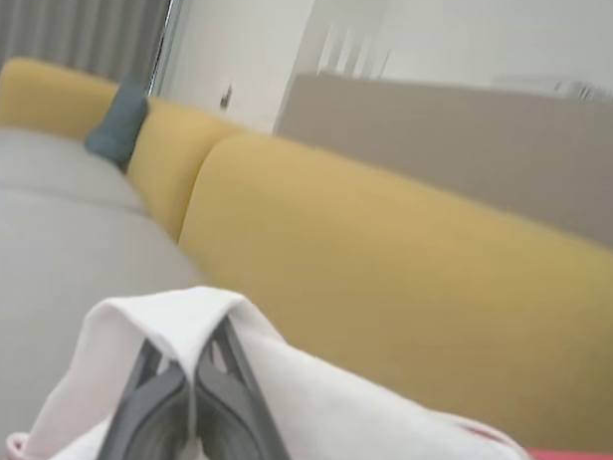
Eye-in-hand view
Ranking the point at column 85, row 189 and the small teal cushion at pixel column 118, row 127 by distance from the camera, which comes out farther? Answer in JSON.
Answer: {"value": "small teal cushion at pixel column 118, row 127"}
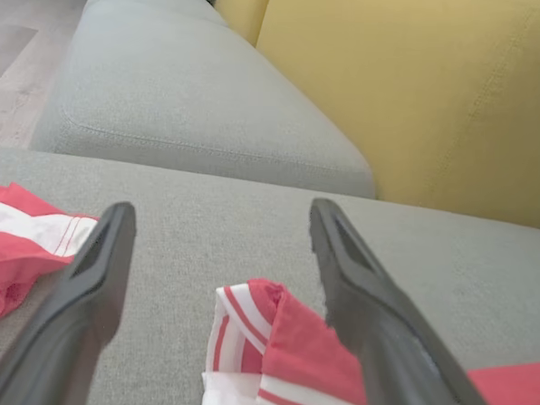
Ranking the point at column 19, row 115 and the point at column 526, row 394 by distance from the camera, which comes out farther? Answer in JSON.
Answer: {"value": "point at column 19, row 115"}
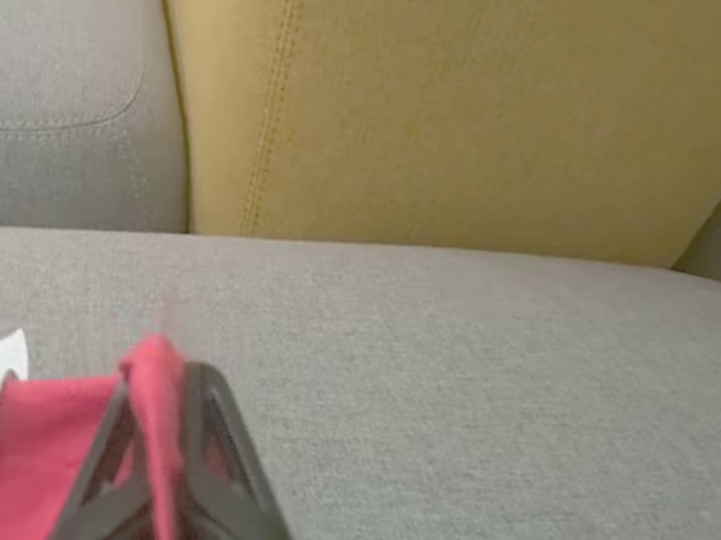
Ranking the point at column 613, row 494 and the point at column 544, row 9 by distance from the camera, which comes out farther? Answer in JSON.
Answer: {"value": "point at column 544, row 9"}
